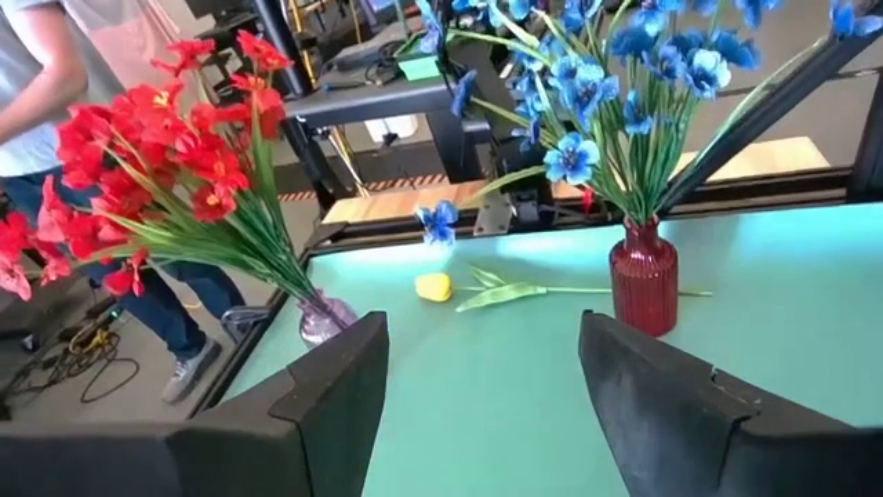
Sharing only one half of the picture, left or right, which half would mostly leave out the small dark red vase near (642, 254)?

left

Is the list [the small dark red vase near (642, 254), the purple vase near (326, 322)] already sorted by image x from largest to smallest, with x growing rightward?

yes

